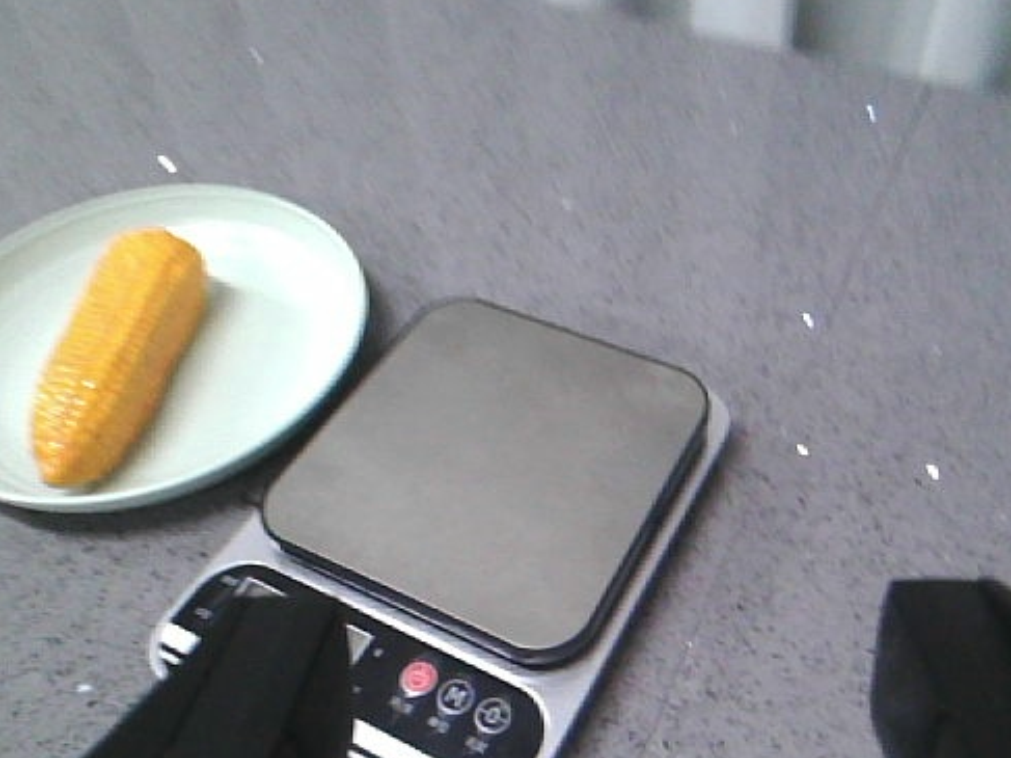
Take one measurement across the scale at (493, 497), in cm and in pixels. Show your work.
Actual size ~ 14.1 cm
Opposite edges: (298, 457), (619, 634)
Size in the image = sqrt((619 - 298)**2 + (634 - 457)**2) = 367 px
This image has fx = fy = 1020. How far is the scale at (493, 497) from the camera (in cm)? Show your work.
Distance from the camera = focal length * actual size / size in the image = 1020 * 14.1 / 367 = 39.2 cm
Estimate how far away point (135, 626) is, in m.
0.389
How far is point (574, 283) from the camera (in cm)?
51.5
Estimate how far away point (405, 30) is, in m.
0.689
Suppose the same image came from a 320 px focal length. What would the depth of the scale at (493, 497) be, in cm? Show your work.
Distance from the camera = focal length * actual size / size in the image = 320 * 14.1 / 367 = 12.3 cm
